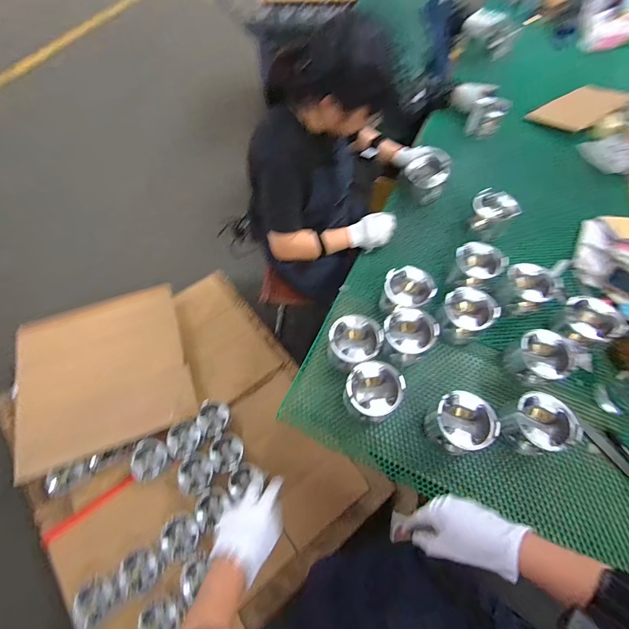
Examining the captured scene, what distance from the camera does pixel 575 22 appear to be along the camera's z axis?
1.902 m

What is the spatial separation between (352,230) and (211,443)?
0.868m

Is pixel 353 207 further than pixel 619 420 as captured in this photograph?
Yes

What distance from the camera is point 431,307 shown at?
0.886 m

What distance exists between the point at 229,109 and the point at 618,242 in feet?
7.570

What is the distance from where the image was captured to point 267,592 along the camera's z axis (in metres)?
1.026

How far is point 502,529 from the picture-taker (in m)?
0.421

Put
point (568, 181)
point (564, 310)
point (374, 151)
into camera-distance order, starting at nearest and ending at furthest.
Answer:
point (564, 310) < point (374, 151) < point (568, 181)

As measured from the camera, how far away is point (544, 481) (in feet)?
2.324

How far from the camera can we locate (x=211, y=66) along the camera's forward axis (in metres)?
2.087

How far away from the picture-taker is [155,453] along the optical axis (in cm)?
114.8

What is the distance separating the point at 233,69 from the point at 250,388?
196.7 cm

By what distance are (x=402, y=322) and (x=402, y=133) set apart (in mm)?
827

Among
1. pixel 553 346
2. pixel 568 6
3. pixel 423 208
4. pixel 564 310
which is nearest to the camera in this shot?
pixel 553 346

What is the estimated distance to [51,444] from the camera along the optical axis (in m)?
1.129

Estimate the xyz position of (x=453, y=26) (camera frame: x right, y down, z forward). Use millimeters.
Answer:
(708, -1469, 1710)

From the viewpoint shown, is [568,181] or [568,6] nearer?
[568,181]

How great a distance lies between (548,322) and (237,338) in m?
1.117

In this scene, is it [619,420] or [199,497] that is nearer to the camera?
[619,420]

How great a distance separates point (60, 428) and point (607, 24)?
329.4 cm

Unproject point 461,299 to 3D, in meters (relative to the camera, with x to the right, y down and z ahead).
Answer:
(0.355, -0.037, 0.807)

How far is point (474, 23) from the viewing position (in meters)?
1.606

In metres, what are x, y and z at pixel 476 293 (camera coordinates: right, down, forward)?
(0.389, -0.051, 0.805)
